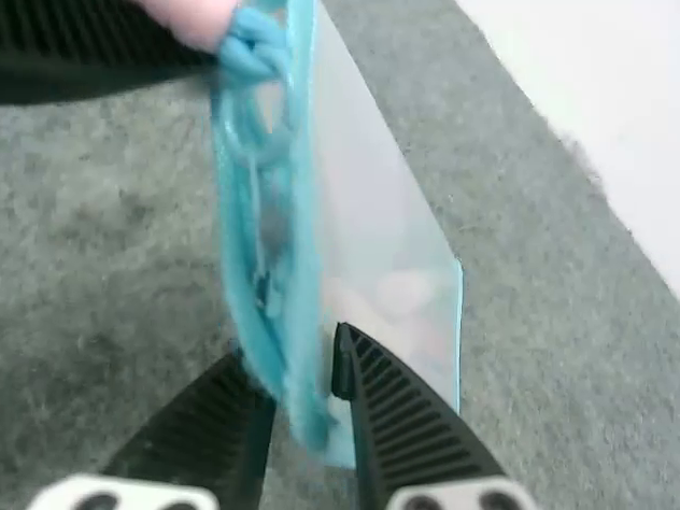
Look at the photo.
Work out how far the surface at (518, 144) is from the camera's viewpoint. Reply in plain English. That's 38.5 centimetres.
Please tell me the depth of the surface at (15, 216) as seen from the camera. Reply in plain English. Close to 21.9 centimetres.
what is distance of the surface at (123, 125) to the camera
Reply in plain English. It's about 25.6 centimetres away.
Any idea how far the surface at (518, 144) is from the surface at (624, 129)? Reply in plain English. approx 9.4 centimetres
